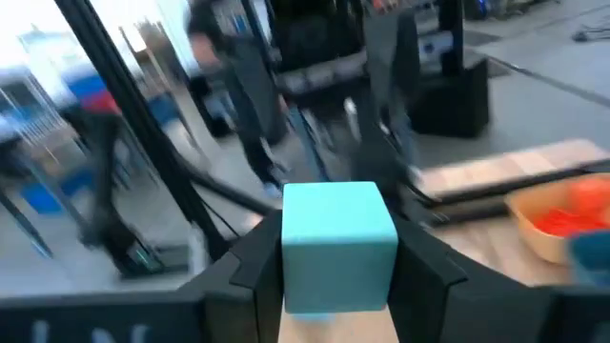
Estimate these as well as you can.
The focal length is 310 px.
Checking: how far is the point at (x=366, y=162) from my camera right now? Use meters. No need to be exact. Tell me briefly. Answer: Approximately 0.5 meters.
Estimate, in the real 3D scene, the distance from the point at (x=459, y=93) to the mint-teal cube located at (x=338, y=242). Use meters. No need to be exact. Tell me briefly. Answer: It's about 2.4 meters.
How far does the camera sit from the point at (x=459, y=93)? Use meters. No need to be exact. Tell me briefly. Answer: It's about 2.2 meters away.
